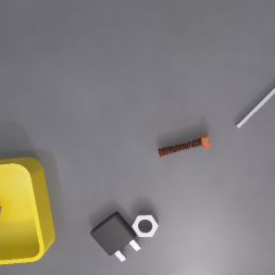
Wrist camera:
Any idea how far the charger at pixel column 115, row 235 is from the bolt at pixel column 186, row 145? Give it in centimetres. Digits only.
13.0
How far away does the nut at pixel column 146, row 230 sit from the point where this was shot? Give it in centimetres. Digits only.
32.7
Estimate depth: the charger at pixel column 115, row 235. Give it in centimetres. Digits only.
32.6
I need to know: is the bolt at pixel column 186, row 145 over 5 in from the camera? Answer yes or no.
Yes.
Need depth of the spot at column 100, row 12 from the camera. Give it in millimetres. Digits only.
304
